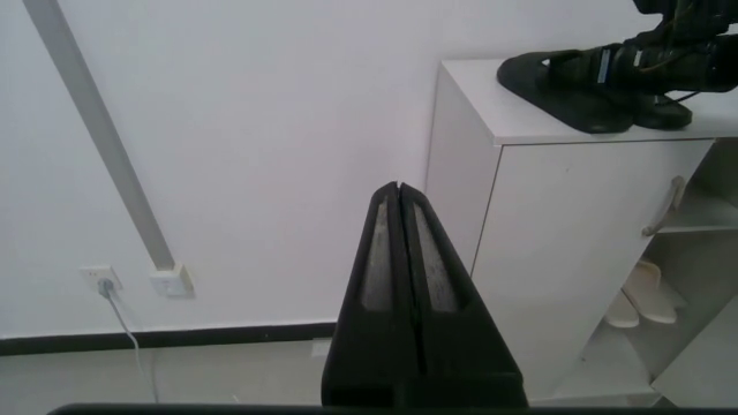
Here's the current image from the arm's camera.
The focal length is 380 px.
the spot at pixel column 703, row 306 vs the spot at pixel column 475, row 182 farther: The spot at pixel column 703, row 306
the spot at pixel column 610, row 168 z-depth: 14.5 in
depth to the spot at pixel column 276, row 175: 25.2 in
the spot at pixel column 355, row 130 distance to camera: 23.6 in
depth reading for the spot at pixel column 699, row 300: 24.6 in
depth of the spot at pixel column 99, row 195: 25.3 in
